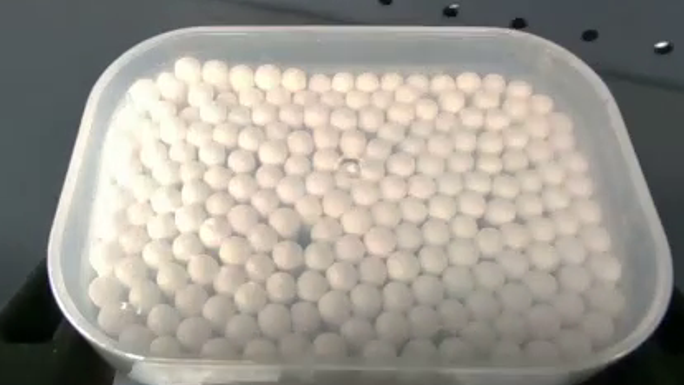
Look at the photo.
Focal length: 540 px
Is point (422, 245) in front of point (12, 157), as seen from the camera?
Yep.
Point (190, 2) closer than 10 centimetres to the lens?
Nope.
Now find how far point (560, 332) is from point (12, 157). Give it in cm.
20.1
